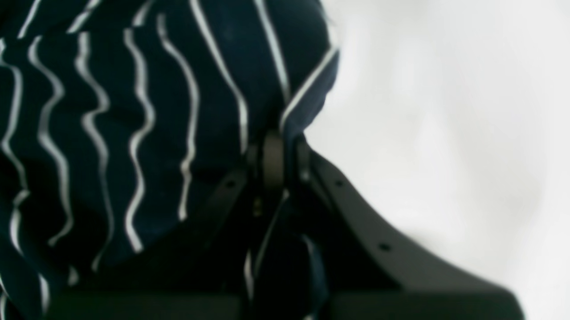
(1) If I'm looking through this camera, how far away is point <414, 146>, in centimeters?
Solution: About 14.4 centimetres
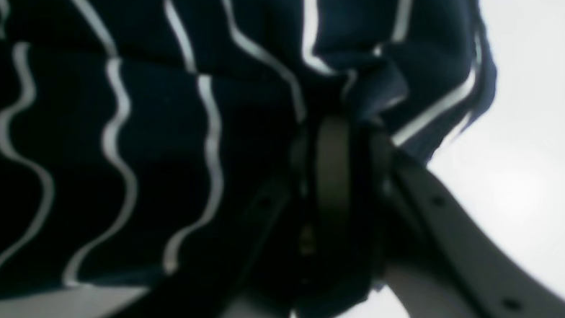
(2) If I'm looking through this camera, how far away is point <147, 255>, in centimeters?
Solution: About 15.3 centimetres
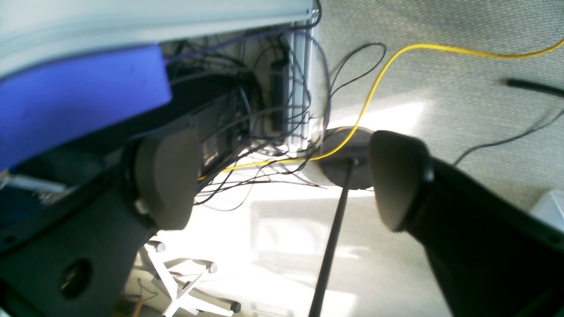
(3) If I'm looking through this camera, how far away is the blue block at <79, 97>, in centimeters?
Solution: About 14.0 centimetres
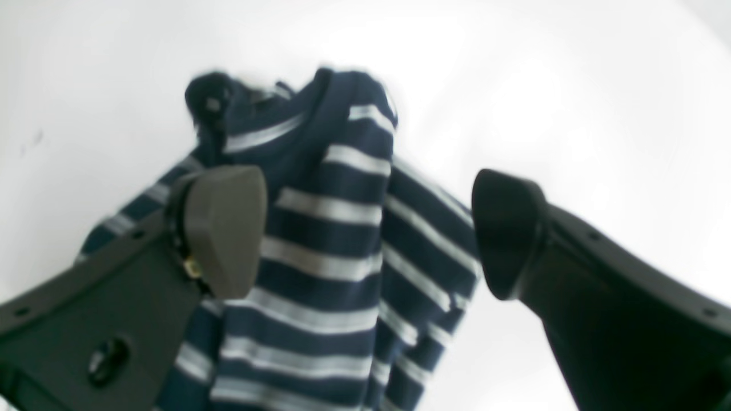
(4) If I'm looking through this camera, how far away is point <5, 278>, in centimeters?
Solution: About 21.6 centimetres
